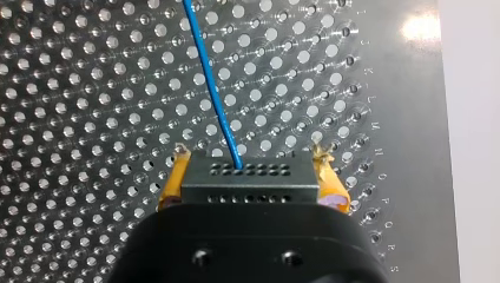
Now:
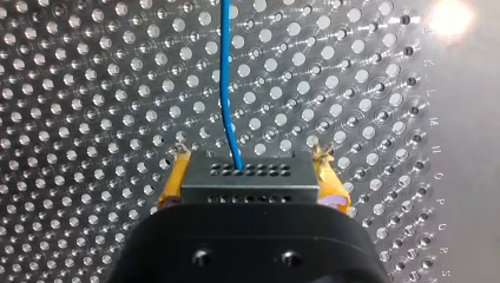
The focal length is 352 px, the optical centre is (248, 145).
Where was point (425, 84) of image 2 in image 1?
[365, 91]
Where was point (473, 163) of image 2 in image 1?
[413, 164]
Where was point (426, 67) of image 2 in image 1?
[366, 76]
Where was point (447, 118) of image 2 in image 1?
[387, 122]
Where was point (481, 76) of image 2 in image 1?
[416, 83]
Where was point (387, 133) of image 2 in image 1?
[333, 137]
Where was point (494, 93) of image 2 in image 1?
[429, 99]
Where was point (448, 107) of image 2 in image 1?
[388, 113]
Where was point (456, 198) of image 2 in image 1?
[399, 197]
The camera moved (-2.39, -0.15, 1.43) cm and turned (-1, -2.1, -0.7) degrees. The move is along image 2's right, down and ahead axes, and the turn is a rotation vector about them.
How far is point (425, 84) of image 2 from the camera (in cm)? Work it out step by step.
Same point in image 1: (365, 91)
Lens distortion: small
Corrected for the turn = (365, 91) rotated by (1, 2.1, 0.7) degrees = (381, 85)
Disparity in x = 381 − 425 = -44 px
Pixels from centre = 381 − 248 = 133 px
Depth = (focal length × move right − pixels from centre × move ahead) ÷ disparity = (352 × (-2.39) − 133 × 1.43) ÷ (-44) = (-841.28 − 190.19) ÷ (-44) = -1031.47 ÷ (-44) = 23.4 cm
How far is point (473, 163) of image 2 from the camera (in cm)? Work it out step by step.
Same point in image 1: (413, 164)
Lens distortion: small
Corrected for the turn = (413, 164) rotated by (1, 2.1, 0.7) degrees = (429, 160)
Disparity in x = 429 − 473 = -44 px
Pixels from centre = 429 − 248 = 181 px
Depth = (focal length × move right − pixels from centre × move ahead) ÷ disparity = (352 × (-2.39) − 181 × 1.43) ÷ (-44) = (-841.28 − 258.83) ÷ (-44) = -1100.11 ÷ (-44) = 25.0 cm
